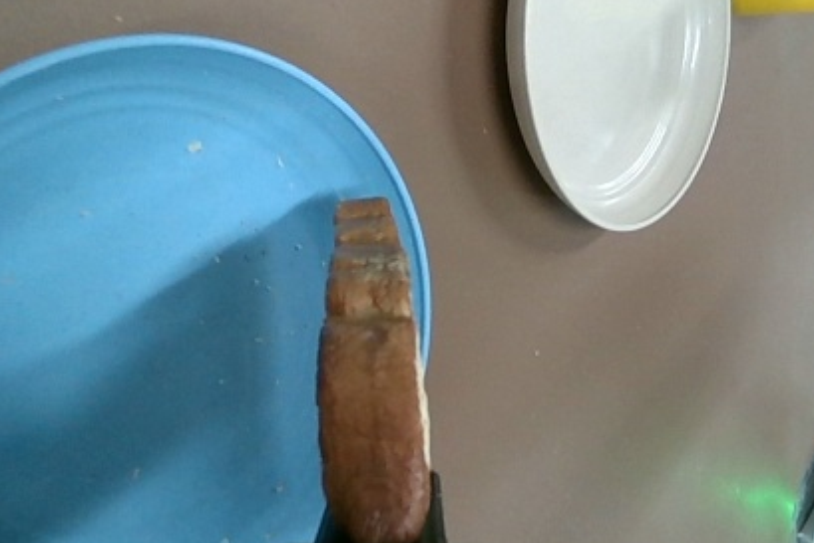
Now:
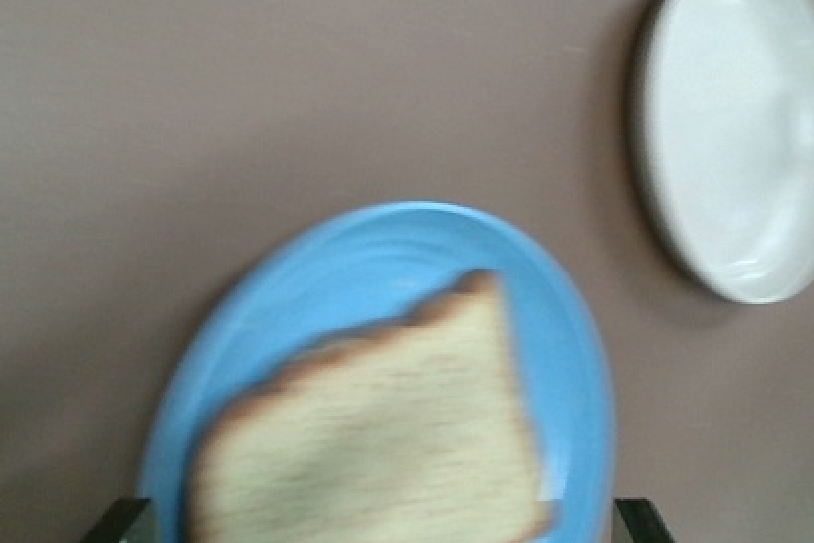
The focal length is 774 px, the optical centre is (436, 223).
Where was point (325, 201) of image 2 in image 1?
[98, 29]
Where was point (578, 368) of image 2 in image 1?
hidden
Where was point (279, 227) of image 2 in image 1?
[26, 51]
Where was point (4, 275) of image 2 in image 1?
out of view
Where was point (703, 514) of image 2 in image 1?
[527, 443]
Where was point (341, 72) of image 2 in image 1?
out of view
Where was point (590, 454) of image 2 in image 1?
hidden
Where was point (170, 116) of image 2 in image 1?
out of view
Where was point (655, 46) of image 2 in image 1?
out of view
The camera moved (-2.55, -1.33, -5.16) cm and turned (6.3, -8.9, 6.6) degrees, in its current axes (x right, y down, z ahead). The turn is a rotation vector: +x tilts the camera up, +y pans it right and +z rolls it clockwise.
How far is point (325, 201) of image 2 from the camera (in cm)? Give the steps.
In image 1: (98, 29)
Lens distortion: small
Corrected for the turn = (98, 29) rotated by (-6.3, 8.9, -6.6) degrees = (224, 156)
Parallax in x = 224 - 325 = -101 px
Pixels from centre = 224 - 436 = -212 px
Depth = (focal length * move right - pixels from centre * move ahead) / parallax = (774 * (-2.55) - (-212) * (-5.16)) / (-101) = (-1973.7 - 1093.92) / (-101) = -3067.62 / (-101) = 30.4 cm
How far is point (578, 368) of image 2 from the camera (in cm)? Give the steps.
In image 1: hidden, so can't triangulate
Depth by eye ≈ 34.9 cm
